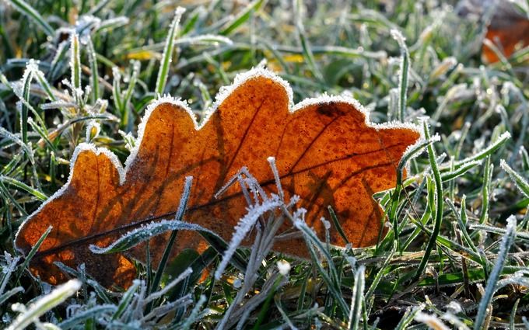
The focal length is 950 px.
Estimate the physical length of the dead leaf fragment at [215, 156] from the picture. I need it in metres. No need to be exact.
About 0.09 m

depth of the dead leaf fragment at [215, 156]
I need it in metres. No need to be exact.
About 0.22 m

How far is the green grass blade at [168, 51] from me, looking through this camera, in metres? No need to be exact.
About 0.27 m

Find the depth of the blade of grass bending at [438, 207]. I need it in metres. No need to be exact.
About 0.22 m

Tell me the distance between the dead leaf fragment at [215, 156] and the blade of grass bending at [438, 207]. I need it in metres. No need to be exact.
About 0.05 m

